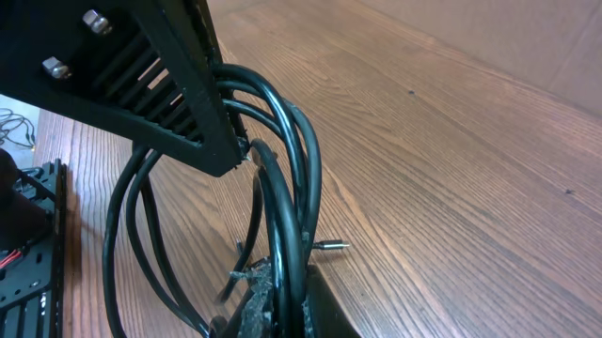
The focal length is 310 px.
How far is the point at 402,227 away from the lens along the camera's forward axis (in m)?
0.36

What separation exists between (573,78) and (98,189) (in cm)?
73.6

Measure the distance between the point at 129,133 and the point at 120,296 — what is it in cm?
32.5

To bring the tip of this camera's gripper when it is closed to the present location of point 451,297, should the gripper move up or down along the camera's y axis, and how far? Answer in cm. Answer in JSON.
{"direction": "down", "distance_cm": 9.5}

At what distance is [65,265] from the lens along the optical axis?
1.266 feet

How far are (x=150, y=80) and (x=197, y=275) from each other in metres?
0.30

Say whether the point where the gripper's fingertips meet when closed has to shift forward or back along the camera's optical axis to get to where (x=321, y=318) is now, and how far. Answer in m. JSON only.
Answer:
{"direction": "back", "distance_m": 0.033}

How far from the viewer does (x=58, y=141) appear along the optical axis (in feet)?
1.86

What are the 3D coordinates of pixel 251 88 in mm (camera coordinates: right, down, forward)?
(-17, -29, 112)

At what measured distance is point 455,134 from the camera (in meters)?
0.45

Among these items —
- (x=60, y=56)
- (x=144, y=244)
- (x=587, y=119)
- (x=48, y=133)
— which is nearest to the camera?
(x=60, y=56)

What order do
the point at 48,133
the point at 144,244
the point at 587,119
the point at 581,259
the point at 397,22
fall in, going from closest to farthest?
1. the point at 581,259
2. the point at 144,244
3. the point at 587,119
4. the point at 48,133
5. the point at 397,22

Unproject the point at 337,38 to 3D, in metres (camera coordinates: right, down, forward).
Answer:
(0.087, -0.290, 0.684)

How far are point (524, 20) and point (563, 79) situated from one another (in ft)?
0.36

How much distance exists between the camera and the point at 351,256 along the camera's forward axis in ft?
1.13

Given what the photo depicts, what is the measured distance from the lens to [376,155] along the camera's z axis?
44.1 cm

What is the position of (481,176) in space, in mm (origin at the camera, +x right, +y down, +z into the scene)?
(237, 11, 394)

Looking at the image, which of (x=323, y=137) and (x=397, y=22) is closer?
(x=323, y=137)

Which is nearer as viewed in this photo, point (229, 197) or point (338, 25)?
point (229, 197)

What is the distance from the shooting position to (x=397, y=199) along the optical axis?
387 millimetres

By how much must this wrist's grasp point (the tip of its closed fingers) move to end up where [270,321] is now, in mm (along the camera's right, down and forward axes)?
(-6, -3, -33)

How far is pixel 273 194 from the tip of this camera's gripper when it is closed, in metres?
0.03

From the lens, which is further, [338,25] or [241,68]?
[338,25]

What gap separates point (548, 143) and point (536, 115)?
0.06m

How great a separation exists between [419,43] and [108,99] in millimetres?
653

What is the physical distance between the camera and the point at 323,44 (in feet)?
2.22

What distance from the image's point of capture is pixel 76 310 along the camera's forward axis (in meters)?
0.34
